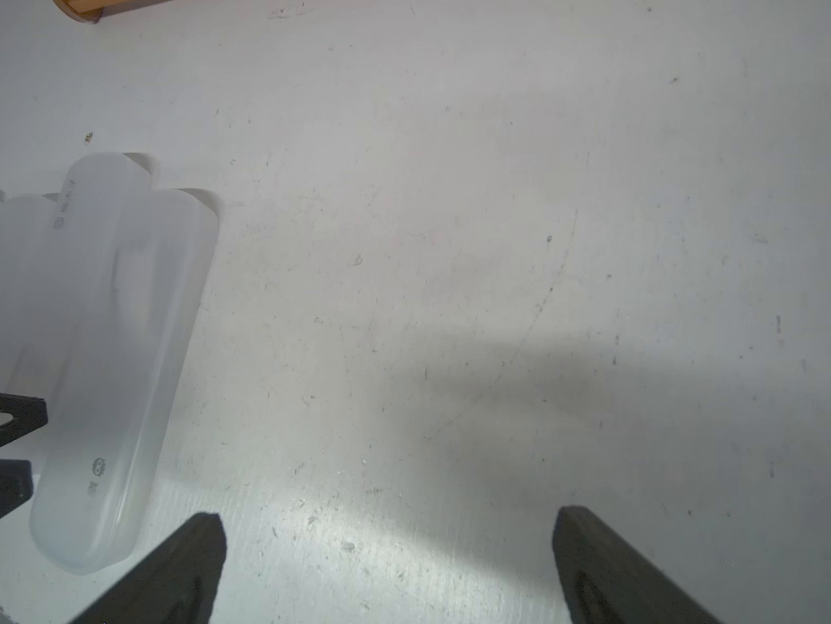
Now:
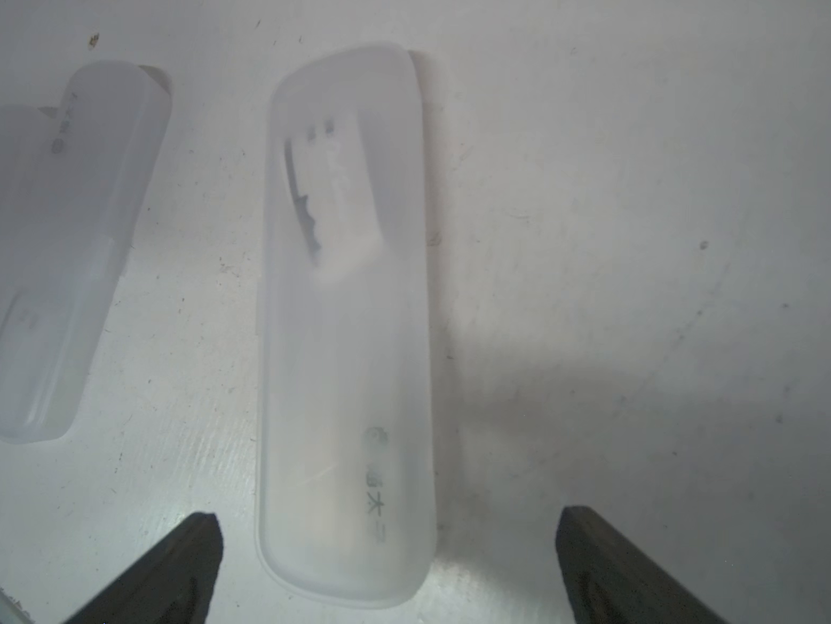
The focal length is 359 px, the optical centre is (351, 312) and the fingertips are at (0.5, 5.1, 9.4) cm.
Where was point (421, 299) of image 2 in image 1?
[350, 309]
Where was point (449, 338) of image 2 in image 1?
[372, 336]
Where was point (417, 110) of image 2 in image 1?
[341, 163]
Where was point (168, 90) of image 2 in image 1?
[150, 170]
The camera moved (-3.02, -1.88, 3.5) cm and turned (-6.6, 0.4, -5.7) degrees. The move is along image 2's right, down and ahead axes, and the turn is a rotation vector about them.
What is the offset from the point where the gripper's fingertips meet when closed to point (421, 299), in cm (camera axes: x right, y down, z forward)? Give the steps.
Match in image 1: (350, 309)
Lens distortion: small
Without the rotation = (350, 309) rotated by (6.6, -0.4, 5.7) degrees = (350, 267)
Parallax in x = 350 - 421 = -71 px
Pixels from centre = 350 - 351 = -1 px
Depth = (focal length × move right - pixels from centre × move ahead) / parallax = (359 × (-3.02) - (-1) × 3.5) / (-71) = (-1084.18 - (-3.5)) / (-71) = -1080.68 / (-71) = 15.2 cm
Right of the camera = (x - centre x) × depth / focal length = (421 - 351) × 15.2 / 359 = 3.0 cm
Down from the camera = (y - centre y) × depth / focal length = (299 - 312) × 15.2 / 359 = -0.6 cm
Offset = (right, down, depth) - fingertips = (3.0, -0.6, 15.2) - (0.5, 5.1, 9.4) = (2.5, -5.7, 5.8) cm
Is that point where the fingertips would close? no
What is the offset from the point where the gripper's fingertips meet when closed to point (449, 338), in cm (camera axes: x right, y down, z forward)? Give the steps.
Match in image 1: (372, 336)
Lens distortion: small
Without the rotation = (372, 336) rotated by (6.6, -0.4, 5.7) degrees = (369, 297)
Parallax in x = 369 - 449 = -80 px
Pixels from centre = 369 - 351 = 18 px
Depth = (focal length × move right - pixels from centre × move ahead) / parallax = (359 × (-3.02) - 18 × 3.5) / (-80) = (-1084.18 - 63) / (-80) = -1147.18 / (-80) = 14.3 cm
Right of the camera = (x - centre x) × depth / focal length = (449 - 351) × 14.3 / 359 = 3.9 cm
Down from the camera = (y - centre y) × depth / focal length = (338 - 312) × 14.3 / 359 = 1.0 cm
Offset = (right, down, depth) - fingertips = (3.9, 1.0, 14.3) - (0.5, 5.1, 9.4) = (3.4, -4.1, 4.9) cm
Is that point where the fingertips would close? no
